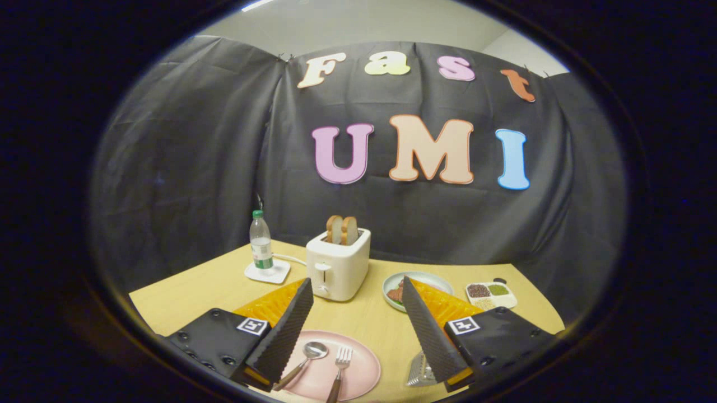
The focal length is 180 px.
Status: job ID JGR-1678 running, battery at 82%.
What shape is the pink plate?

The pink plate is round.

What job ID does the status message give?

The job ID is JGR-1678.

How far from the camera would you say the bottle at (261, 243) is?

47.1 cm

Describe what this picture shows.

A two-jawed gripper reaches over a wooden table set with a toaster holding bread, a bottle, a pink plate with a spoon and fork, and other dishes, in front of a black curtain with colourful letters spelling "Fast UMI".

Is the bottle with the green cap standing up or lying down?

Standing upright

